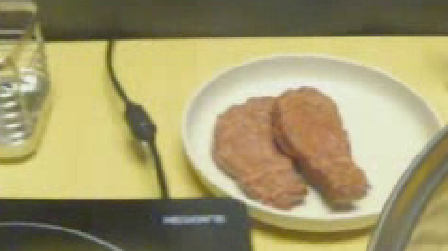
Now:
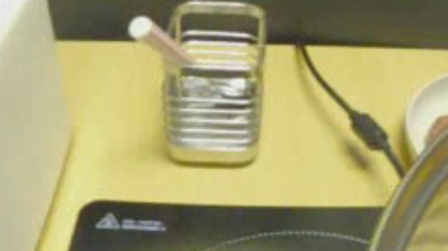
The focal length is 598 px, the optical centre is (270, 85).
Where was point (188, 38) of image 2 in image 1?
out of view
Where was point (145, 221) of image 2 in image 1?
out of view
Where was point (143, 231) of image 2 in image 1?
out of view
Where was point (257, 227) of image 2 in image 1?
out of view
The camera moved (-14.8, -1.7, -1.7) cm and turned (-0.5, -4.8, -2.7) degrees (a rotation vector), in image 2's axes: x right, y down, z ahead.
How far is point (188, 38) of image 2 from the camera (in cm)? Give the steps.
Match in image 1: out of view, so can't triangulate
Estimated depth ≈ 51.8 cm
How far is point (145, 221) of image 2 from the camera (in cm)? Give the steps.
Match in image 1: out of view, so can't triangulate
Estimated depth ≈ 36.2 cm
